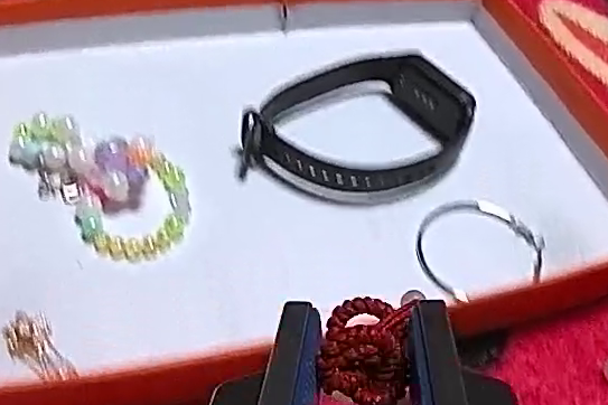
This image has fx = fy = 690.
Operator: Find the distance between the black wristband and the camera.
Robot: approx. 29.7 cm
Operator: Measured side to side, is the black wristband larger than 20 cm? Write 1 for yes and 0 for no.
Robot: 0
